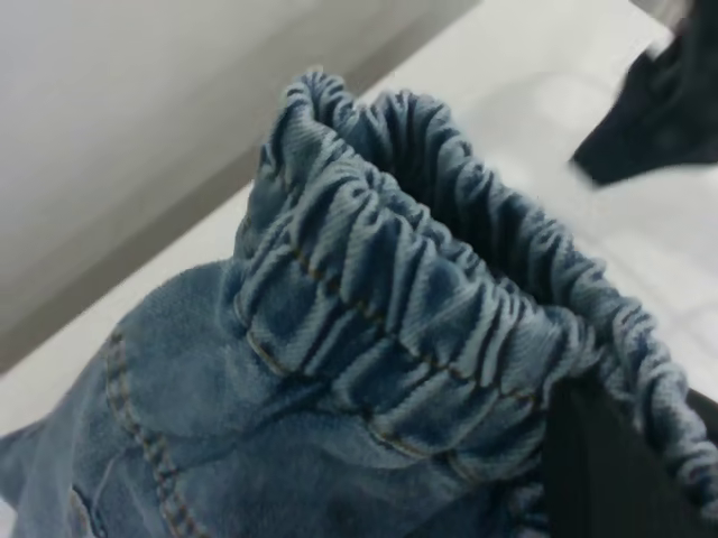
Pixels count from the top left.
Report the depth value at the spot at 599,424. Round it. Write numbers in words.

Eleven centimetres.

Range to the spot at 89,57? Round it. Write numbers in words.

Thirty-eight centimetres.

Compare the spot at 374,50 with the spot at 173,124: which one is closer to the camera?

The spot at 173,124.

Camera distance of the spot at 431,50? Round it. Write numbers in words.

Forty-nine centimetres.

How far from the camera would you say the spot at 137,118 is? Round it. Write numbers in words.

Forty-three centimetres.

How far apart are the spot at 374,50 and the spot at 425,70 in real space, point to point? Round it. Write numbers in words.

Eleven centimetres.

